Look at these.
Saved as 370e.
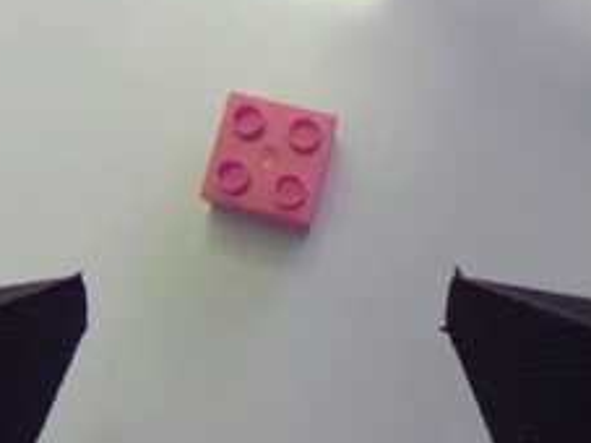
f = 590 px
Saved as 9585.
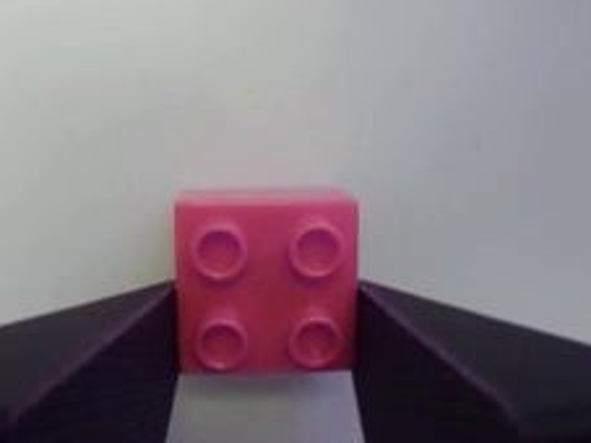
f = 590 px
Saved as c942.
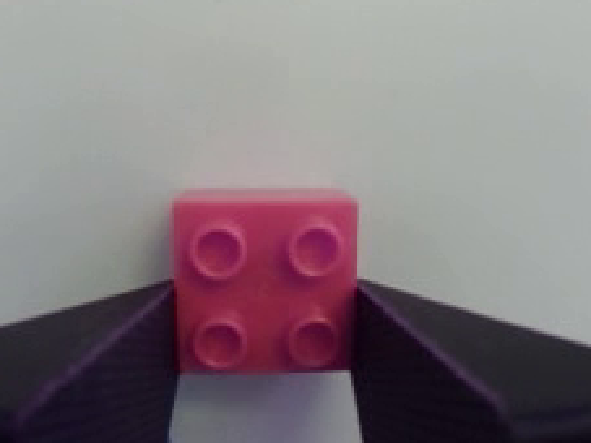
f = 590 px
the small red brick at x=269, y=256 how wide Around 3.1 centimetres.
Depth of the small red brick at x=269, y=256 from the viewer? Around 9.8 centimetres.
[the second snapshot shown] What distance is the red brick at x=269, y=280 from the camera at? Around 9.8 centimetres.
